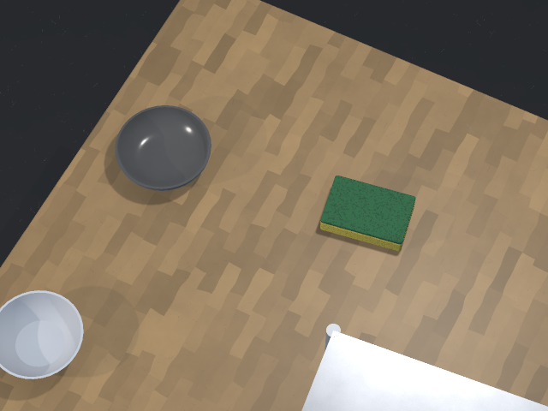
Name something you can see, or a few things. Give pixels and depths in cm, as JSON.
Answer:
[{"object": "bowl", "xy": [38, 334], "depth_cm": 168.5}]

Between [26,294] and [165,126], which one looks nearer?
[26,294]

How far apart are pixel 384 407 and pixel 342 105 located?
2.107 feet

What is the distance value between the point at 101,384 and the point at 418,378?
1.654 ft

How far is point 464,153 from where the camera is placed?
5.918 ft

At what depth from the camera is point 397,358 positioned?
1.32 m

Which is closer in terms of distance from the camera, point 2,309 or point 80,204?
point 2,309

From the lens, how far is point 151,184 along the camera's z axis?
1.77 meters

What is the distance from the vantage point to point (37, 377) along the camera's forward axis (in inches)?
63.95

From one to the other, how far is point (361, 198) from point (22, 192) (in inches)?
48.20

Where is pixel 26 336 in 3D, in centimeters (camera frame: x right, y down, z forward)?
(-31.7, 16.7, 168.4)

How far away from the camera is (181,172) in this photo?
179.1 centimetres

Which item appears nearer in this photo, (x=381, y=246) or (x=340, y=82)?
(x=381, y=246)

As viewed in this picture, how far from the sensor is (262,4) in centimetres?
192.3

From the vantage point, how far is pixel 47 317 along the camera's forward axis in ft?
5.55

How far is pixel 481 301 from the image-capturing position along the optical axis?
67.02 inches

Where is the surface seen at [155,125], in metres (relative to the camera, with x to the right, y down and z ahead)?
(-0.164, -0.111, 1.816)

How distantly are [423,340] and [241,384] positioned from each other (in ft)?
0.79
